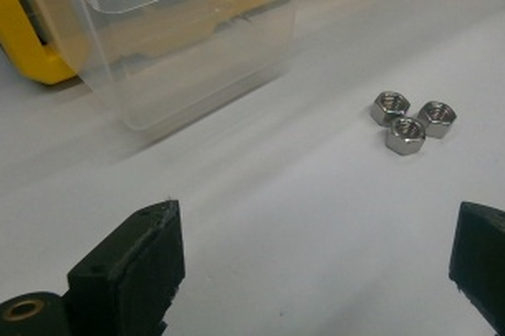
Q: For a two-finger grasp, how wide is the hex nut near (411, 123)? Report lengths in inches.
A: For the hex nut near (411, 123), the width is 0.9 in.
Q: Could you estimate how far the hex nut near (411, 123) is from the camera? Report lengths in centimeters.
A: The hex nut near (411, 123) sits 22.5 cm from the camera.
